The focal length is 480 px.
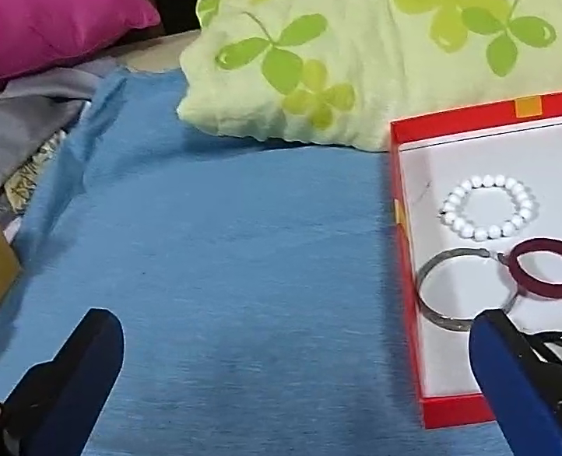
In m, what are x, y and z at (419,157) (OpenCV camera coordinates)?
(0.117, -0.058, 0.389)

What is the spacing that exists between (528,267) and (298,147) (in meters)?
0.27

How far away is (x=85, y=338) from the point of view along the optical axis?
97 mm

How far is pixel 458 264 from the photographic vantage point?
11.41 inches

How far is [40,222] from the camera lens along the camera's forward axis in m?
0.48

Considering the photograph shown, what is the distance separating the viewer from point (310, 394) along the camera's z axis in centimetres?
25.2

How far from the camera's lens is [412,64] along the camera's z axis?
40.3cm

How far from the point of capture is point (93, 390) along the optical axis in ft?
0.31

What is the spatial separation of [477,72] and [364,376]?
0.29m

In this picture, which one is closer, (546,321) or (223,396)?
(546,321)

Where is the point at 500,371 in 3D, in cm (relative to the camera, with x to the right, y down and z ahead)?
(4.7, 3.2, 9.3)

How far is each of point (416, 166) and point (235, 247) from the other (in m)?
0.16

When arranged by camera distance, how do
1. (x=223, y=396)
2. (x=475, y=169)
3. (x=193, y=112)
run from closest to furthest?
(x=223, y=396)
(x=475, y=169)
(x=193, y=112)

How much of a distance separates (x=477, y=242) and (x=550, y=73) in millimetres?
200

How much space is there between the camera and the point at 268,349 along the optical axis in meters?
0.28

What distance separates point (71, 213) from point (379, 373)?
38.2 cm

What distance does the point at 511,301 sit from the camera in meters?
0.25

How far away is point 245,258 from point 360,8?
0.26 meters

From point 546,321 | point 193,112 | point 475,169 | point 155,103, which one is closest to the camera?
point 546,321

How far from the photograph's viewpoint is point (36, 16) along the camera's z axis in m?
0.62

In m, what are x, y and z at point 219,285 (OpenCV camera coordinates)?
(-0.044, 0.042, 0.341)

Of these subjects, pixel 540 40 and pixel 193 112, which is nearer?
pixel 540 40
